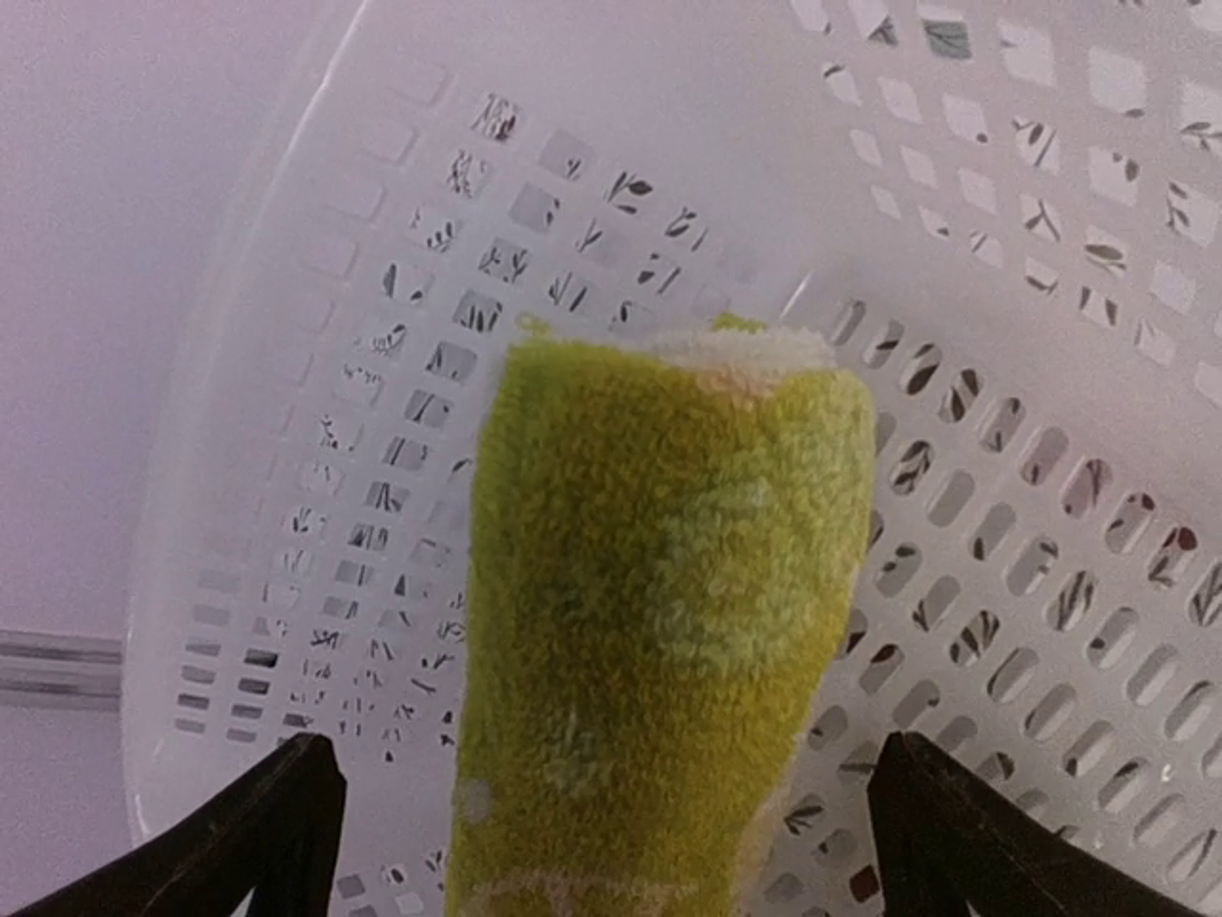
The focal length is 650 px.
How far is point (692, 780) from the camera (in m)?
0.076
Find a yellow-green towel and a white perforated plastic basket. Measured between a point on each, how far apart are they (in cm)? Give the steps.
Yellow-green towel: pixel (673, 501), depth ≈ 7.1 cm
White perforated plastic basket: pixel (969, 190), depth ≈ 7.8 cm
Difference in the image plane ≈ 6.2 cm
Depth difference = 7.8 − 7.1 = 0.7 cm
Total distance = √(difference in the image plane² + depth difference²) = √(6.2² + 0.7²) = 6.2 cm
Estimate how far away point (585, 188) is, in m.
0.105
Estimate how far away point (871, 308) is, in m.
0.121
